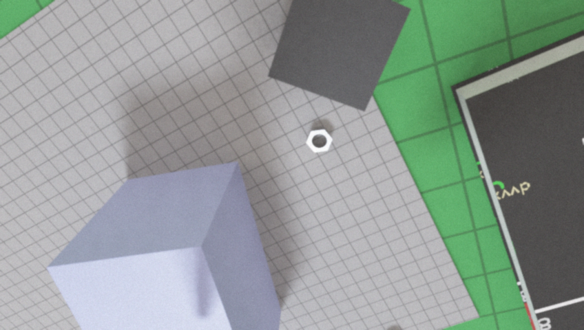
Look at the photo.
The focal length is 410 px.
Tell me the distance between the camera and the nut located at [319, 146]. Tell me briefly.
181 mm from the camera.
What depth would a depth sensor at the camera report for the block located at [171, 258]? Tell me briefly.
Roughly 134 mm from the viewpoint.
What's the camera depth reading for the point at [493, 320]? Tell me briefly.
Depth: 223 mm.
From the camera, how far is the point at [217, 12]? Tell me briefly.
Roughly 161 mm.
